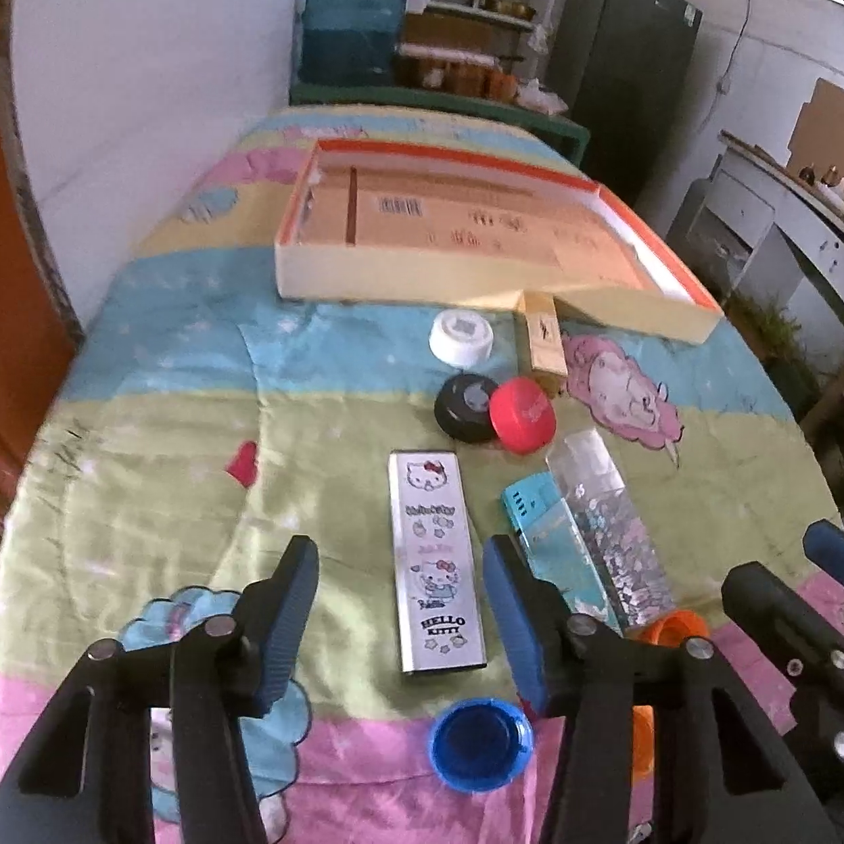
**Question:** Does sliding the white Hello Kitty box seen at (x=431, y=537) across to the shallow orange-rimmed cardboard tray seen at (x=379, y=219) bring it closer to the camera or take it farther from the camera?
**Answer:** Farther.

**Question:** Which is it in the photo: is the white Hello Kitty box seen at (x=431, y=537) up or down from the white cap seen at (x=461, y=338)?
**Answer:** Down.

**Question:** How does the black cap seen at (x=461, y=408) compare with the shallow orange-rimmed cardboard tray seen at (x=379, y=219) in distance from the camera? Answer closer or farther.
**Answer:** Closer.

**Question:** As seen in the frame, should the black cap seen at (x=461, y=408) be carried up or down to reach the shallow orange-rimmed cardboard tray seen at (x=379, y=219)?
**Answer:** Up.

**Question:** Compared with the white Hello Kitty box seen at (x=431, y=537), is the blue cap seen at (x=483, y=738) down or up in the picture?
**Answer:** Down.

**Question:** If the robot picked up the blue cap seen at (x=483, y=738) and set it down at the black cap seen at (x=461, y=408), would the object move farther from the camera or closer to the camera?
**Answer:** Farther.

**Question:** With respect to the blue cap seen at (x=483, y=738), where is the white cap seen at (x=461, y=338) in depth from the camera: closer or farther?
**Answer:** Farther.

